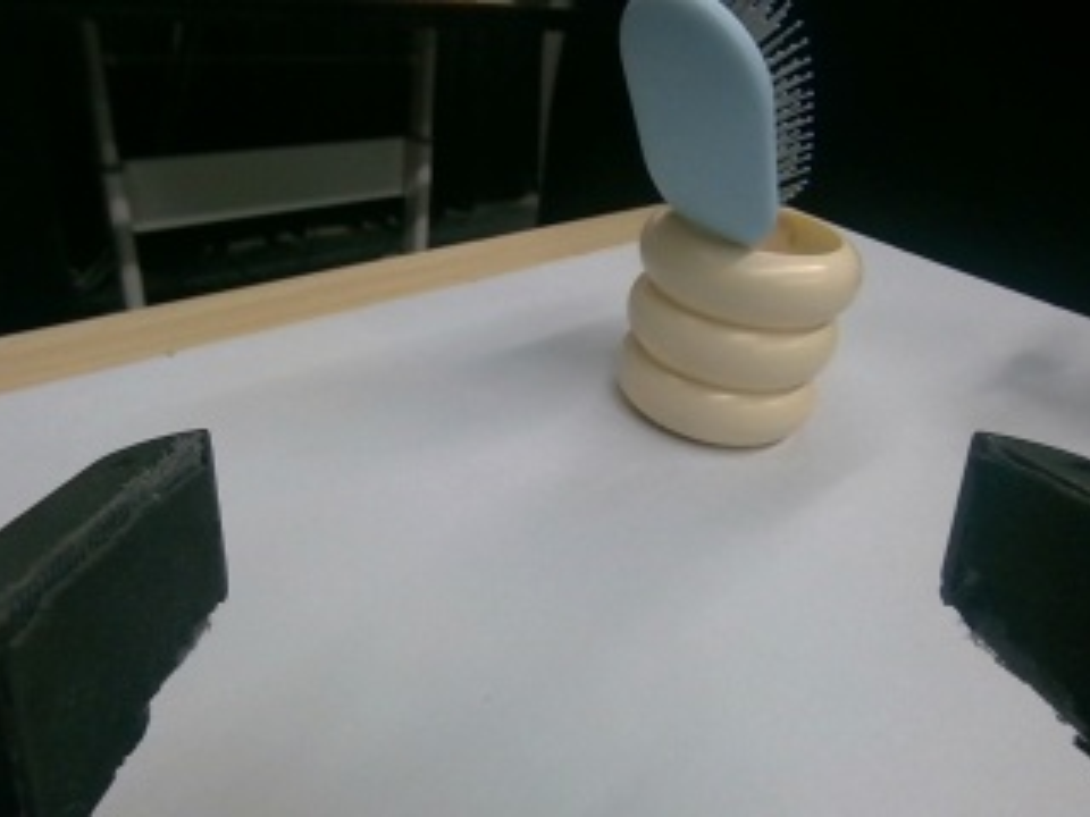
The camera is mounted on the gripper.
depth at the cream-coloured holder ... 32.8 centimeters
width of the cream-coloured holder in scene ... 9.7 centimeters
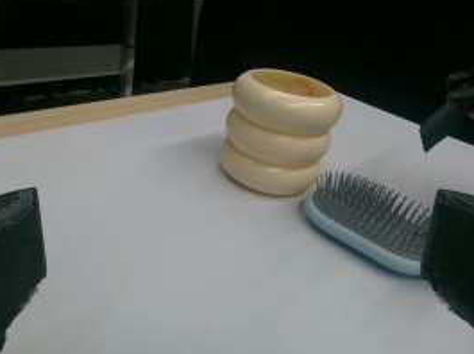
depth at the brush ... 32.9 centimeters
